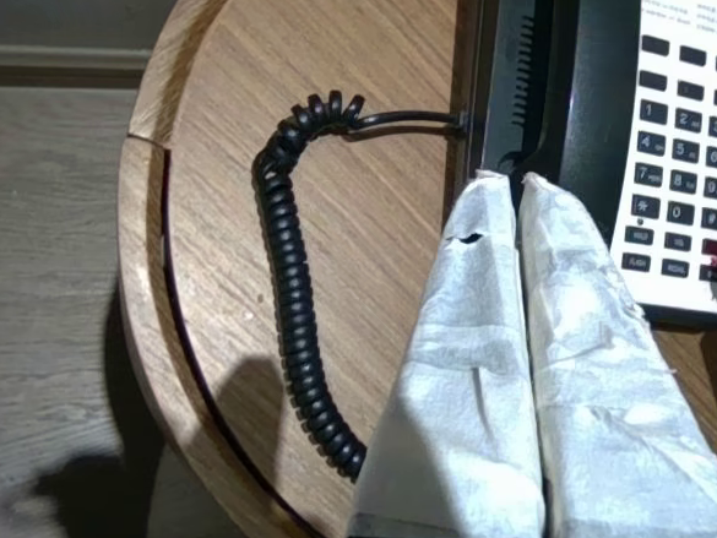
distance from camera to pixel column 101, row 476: 91.1cm
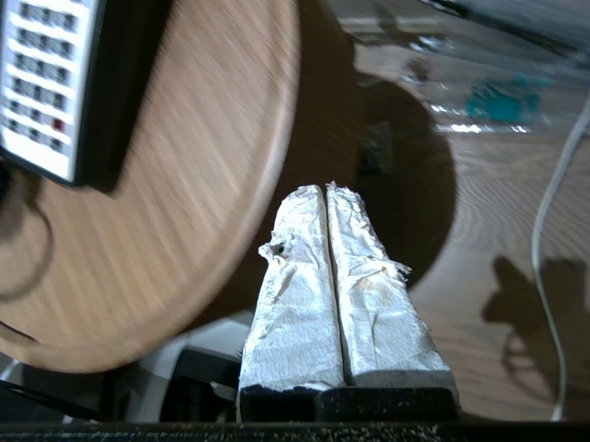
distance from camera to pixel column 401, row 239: 79.3cm
